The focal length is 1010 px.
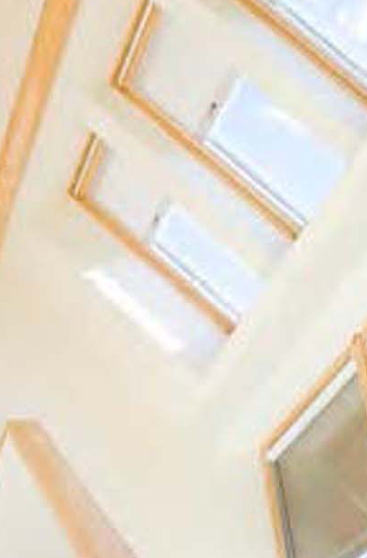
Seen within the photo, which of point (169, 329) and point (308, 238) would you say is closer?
point (308, 238)

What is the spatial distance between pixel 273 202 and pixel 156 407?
5.47 ft

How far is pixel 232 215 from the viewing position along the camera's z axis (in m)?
4.35

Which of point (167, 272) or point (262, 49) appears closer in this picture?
point (262, 49)

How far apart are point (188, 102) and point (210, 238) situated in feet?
2.48

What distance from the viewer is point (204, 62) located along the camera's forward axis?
414 centimetres

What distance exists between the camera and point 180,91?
14.2 ft

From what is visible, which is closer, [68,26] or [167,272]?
[68,26]

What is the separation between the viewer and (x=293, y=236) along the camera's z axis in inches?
164

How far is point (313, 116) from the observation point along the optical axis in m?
3.60

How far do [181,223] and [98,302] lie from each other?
2.80 feet

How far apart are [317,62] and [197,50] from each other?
632 millimetres

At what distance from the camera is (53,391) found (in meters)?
5.45

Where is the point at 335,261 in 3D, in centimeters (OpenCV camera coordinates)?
(59, -7, 389)

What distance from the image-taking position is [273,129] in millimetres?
4163

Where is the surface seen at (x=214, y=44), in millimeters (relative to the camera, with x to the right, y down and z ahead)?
(120, -890, 3854)

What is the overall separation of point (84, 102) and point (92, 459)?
6.11 feet

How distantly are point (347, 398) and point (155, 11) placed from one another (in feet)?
5.97

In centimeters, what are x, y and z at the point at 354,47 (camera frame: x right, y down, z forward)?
(62, -84, 364)

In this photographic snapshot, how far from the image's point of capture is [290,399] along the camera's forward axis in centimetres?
466

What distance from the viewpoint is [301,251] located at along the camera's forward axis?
397cm
